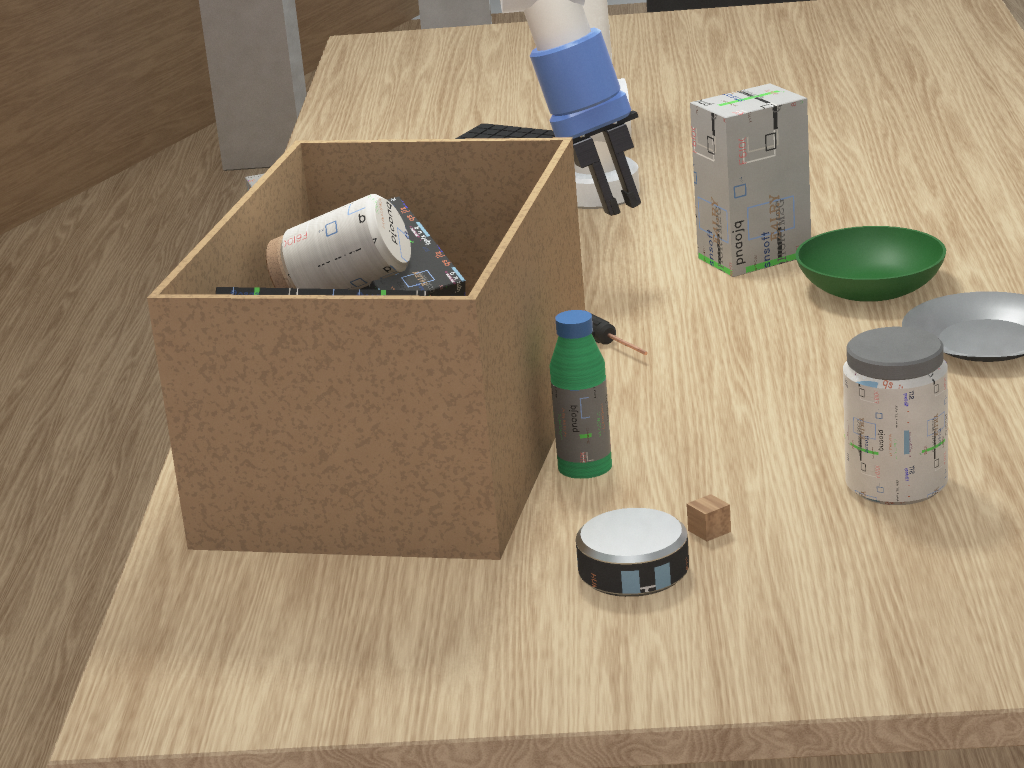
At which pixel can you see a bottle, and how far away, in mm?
[579,399], 1814 mm

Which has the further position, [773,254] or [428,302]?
[773,254]

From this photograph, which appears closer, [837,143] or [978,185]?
[978,185]

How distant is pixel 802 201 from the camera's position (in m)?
2.235

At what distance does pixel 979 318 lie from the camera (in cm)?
207.0

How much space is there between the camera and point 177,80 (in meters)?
5.589

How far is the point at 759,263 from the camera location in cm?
223.7

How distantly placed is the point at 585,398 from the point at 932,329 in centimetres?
40.9

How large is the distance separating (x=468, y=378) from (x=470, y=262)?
0.388 meters

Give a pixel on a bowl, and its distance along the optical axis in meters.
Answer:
(871, 261), 2.209 meters

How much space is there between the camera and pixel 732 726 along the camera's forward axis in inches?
58.64

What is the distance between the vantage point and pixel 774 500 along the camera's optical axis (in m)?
1.780

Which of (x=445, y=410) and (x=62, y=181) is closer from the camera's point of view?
(x=445, y=410)

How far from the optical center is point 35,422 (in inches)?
161.12

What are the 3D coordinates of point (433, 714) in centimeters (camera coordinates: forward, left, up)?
(153.1, 5.4, -22.9)

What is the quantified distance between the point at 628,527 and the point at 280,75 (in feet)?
12.260

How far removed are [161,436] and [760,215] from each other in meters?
1.997

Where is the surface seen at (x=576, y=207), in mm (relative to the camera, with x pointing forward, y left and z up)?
(1995, -58, 159)

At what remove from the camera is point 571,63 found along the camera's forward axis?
2.088 metres
